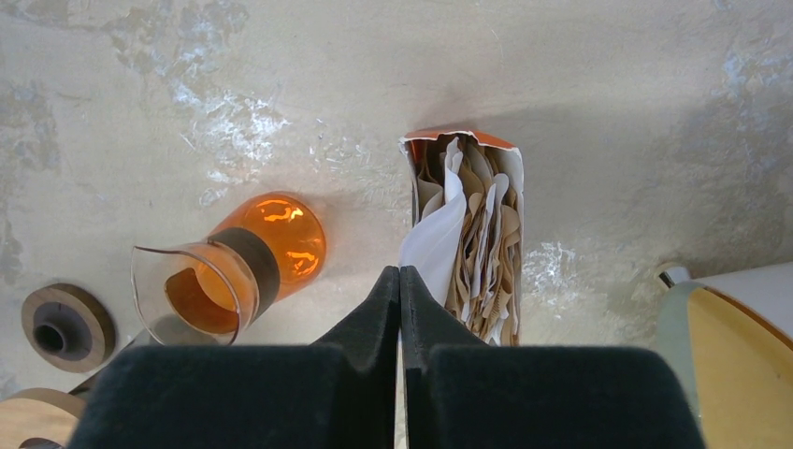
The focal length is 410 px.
Do you know how wide the orange carafe is?
A. 32 millimetres B. 67 millimetres C. 46 millimetres
B
Please tell me the depth of the orange carafe as seen from the camera.
A. 272 millimetres B. 135 millimetres C. 192 millimetres D. 95 millimetres
A
Figure out the length of the orange carafe.
A. 83 millimetres B. 144 millimetres
B
